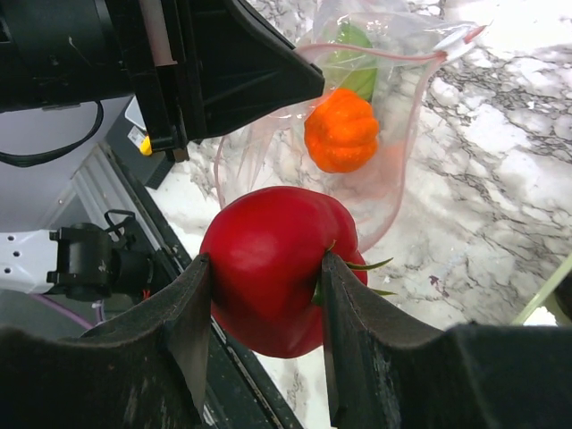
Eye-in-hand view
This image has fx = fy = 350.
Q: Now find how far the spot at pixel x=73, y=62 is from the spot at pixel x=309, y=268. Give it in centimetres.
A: It's about 11.9 cm.
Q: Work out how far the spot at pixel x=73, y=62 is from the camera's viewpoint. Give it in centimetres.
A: 13.1 cm.
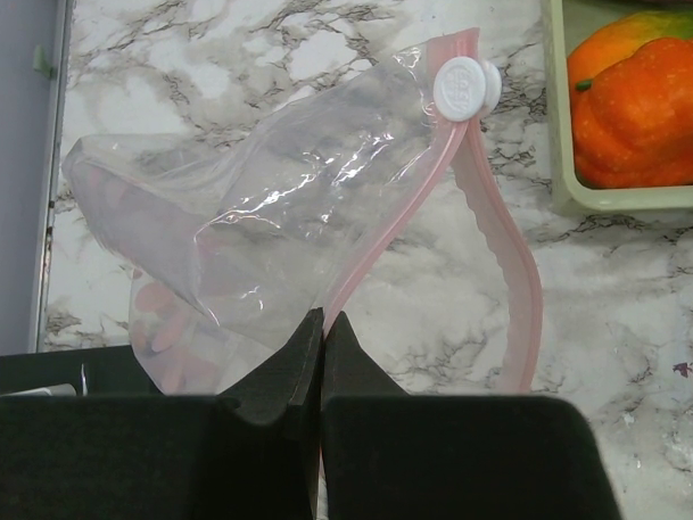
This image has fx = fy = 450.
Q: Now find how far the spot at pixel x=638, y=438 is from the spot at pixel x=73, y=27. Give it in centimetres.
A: It's about 60.2 cm.
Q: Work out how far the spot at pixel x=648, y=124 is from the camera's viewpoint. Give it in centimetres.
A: 20.3 cm.
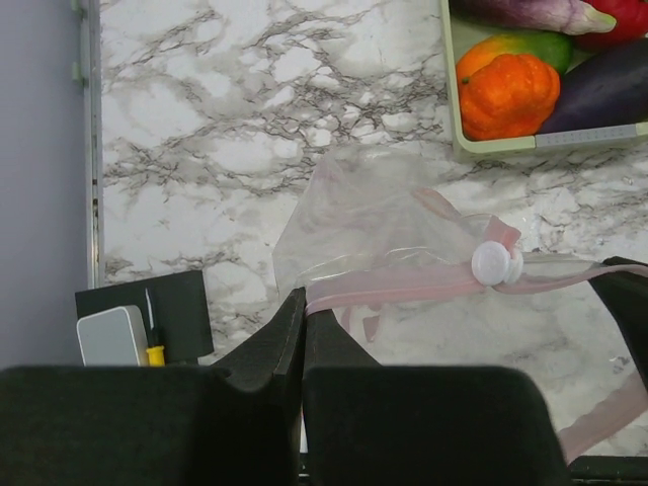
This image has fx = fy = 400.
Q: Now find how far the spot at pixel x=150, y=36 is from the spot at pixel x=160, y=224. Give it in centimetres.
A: It's about 24.8 cm.
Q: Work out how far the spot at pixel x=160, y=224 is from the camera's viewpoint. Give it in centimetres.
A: 49.4 cm.
